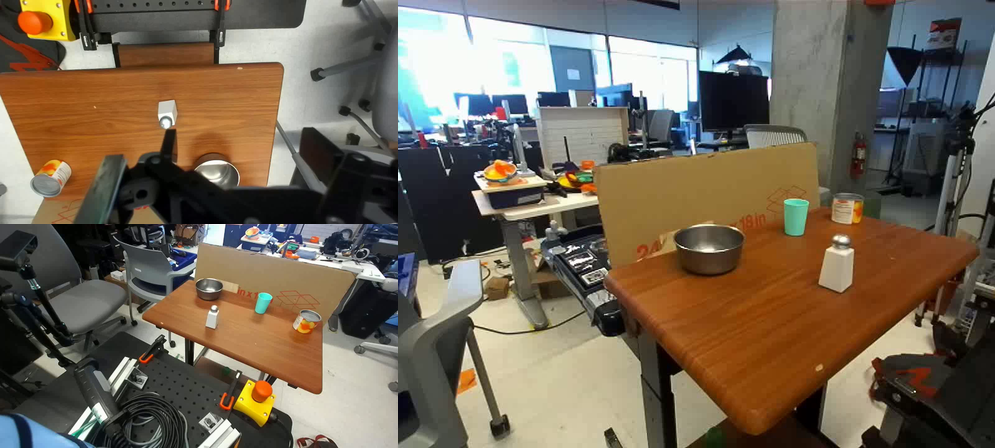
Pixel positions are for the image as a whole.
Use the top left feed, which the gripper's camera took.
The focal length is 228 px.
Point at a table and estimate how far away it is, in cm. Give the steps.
Pixel: (93, 130)
Endpoints: (18, 137), (274, 126)
Size in the image = √((274 - 18)² + (137 - 126)²) = 256 px
True size ≈ 58.4 cm
Depth = focal length · true size / size in the image = 228 · 58.4 / 256 = 52.0 cm
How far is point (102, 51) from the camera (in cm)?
121.2
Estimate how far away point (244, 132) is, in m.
0.543
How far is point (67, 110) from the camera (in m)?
0.491
